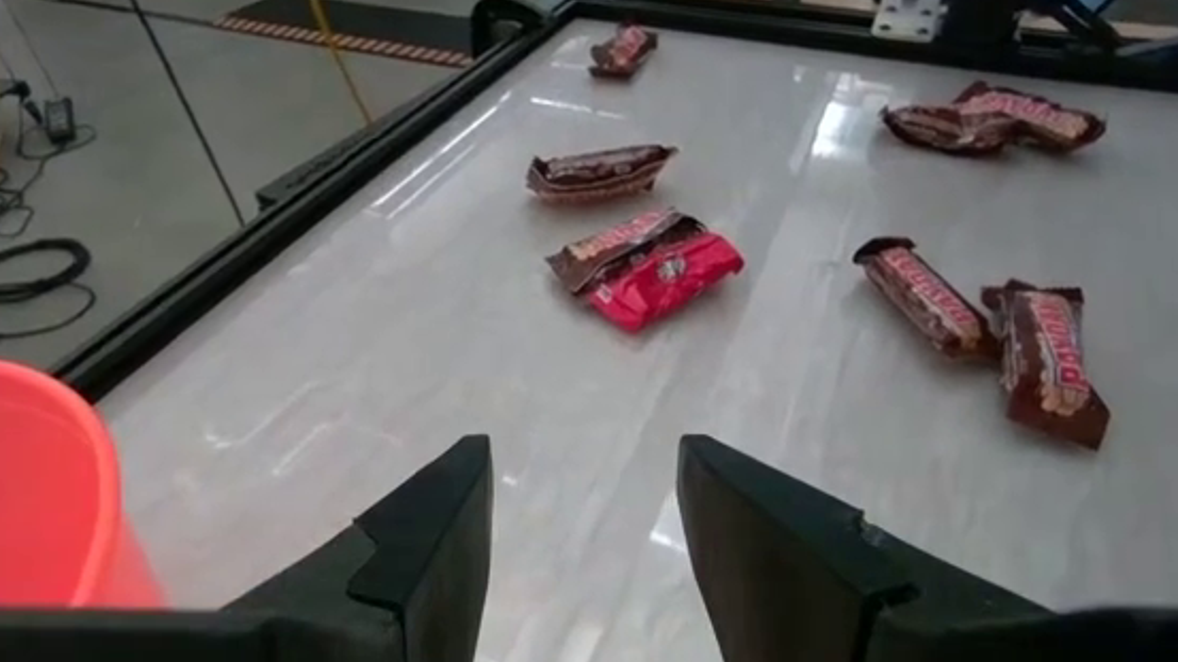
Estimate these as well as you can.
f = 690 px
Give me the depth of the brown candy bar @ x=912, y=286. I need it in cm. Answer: 34.7 cm
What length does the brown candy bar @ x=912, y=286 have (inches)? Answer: 3.4 in
